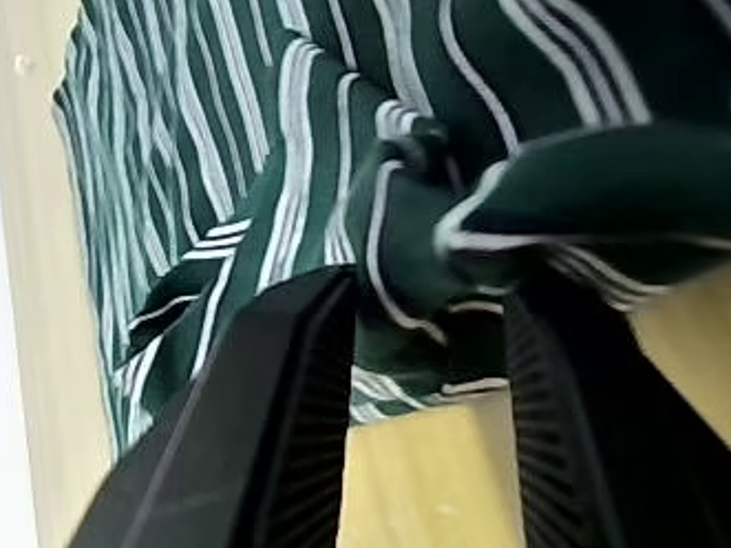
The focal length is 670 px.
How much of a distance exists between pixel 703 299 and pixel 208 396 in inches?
2.53

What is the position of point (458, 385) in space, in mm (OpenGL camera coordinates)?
(16, -19, -115)

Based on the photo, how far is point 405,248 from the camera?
9.4cm

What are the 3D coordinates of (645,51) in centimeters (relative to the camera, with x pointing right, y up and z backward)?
(3.7, 3.0, -8.5)

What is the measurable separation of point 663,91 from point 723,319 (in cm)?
3.1

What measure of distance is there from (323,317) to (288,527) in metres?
0.023

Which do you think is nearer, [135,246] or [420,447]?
[420,447]

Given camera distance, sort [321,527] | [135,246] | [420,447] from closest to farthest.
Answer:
[321,527], [420,447], [135,246]

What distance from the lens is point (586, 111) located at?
9.3 centimetres

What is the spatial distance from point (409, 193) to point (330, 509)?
0.149 feet

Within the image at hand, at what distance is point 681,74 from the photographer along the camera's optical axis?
0.083 metres

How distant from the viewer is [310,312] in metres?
0.078

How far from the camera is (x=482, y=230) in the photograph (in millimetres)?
86

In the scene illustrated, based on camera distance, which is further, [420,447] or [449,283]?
[420,447]

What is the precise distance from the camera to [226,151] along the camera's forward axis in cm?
19.2

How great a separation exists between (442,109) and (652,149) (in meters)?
0.046

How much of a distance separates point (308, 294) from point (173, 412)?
0.069ft

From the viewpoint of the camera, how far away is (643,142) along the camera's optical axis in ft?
0.248

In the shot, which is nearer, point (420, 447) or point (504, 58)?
point (504, 58)

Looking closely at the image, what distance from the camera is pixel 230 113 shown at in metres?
0.188

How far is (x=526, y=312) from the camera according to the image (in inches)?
3.07

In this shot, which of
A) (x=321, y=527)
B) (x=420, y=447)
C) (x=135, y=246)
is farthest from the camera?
(x=135, y=246)

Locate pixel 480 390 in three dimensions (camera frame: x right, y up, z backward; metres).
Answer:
(0.020, -0.020, -0.118)
